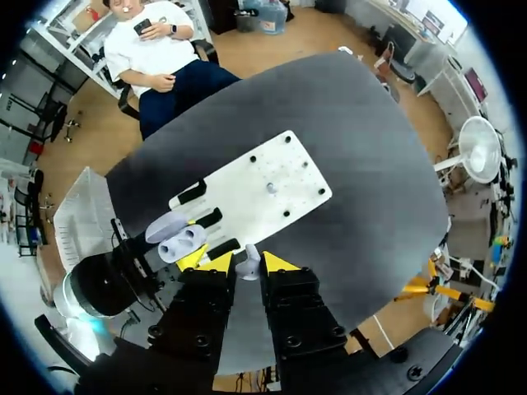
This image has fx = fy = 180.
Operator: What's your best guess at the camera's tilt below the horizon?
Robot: 85°
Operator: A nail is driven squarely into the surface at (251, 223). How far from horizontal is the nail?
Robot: 89°
